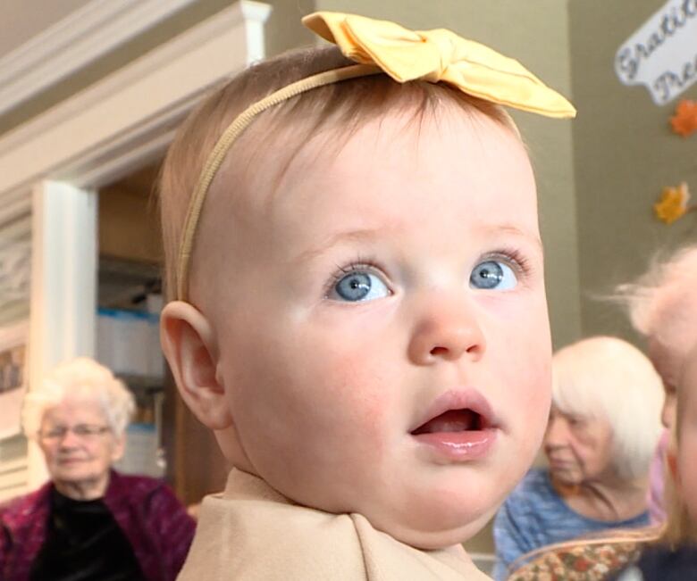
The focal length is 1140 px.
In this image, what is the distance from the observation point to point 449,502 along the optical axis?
2.01 ft

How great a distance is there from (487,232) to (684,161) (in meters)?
1.93

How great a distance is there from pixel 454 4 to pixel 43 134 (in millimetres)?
1390

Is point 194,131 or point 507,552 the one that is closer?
point 194,131

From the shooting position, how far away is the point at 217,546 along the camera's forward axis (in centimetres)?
64

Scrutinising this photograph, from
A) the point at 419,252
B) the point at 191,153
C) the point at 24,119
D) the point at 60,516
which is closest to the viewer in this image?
the point at 419,252

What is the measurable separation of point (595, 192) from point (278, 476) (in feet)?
7.24

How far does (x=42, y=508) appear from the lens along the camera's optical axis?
246 cm

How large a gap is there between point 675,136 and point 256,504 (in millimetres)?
2055

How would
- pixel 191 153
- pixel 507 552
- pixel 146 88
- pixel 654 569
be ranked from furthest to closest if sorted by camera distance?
pixel 146 88 → pixel 507 552 → pixel 654 569 → pixel 191 153

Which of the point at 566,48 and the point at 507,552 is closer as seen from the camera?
the point at 507,552

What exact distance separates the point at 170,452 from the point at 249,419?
347 cm

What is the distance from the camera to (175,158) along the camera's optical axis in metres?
0.77

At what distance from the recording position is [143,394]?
13.9ft

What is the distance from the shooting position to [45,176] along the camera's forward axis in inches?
133

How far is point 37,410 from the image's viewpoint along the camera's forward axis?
255 centimetres

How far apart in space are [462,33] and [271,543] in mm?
2165

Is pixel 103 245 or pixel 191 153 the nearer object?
pixel 191 153

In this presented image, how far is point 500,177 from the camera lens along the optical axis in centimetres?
67

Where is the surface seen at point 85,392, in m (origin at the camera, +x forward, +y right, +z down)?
(2.56, -0.59, 0.23)

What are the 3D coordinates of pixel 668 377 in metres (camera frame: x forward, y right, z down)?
(1.36, 0.38, 0.10)

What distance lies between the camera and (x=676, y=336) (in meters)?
1.31

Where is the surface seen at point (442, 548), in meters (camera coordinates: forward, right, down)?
(0.65, 0.05, 0.15)
